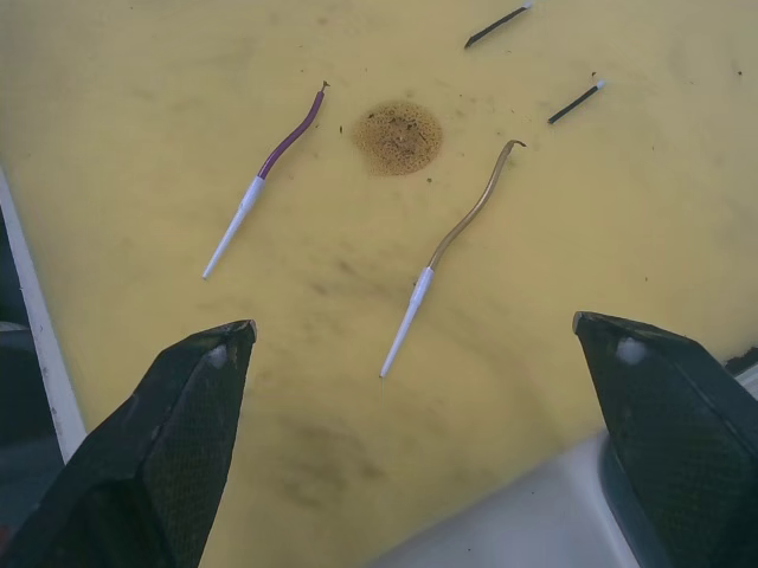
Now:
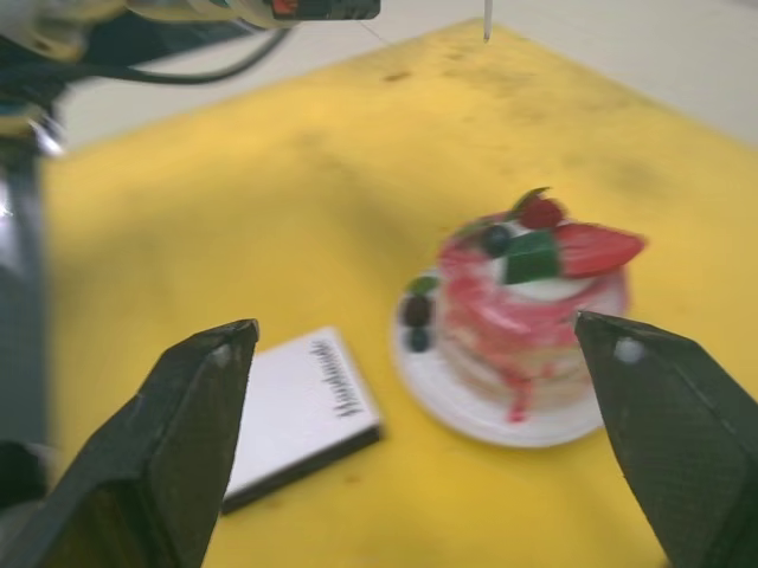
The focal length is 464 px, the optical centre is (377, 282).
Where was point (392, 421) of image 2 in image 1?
out of view
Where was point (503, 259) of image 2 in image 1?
out of view
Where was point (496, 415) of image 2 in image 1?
out of view
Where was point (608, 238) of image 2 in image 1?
out of view
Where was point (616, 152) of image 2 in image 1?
out of view
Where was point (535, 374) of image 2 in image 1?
out of view
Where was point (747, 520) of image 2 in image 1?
on the gripper
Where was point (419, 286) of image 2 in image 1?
out of view
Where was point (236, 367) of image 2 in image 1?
on the gripper
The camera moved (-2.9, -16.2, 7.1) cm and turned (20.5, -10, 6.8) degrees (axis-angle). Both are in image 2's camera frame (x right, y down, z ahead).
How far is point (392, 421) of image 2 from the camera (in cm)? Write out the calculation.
Same point in image 1: out of view, so can't triangulate
Depth by eye ≈ 22.8 cm
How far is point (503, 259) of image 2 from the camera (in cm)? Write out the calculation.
Same point in image 1: out of view, so can't triangulate
Depth by eye ≈ 18.8 cm
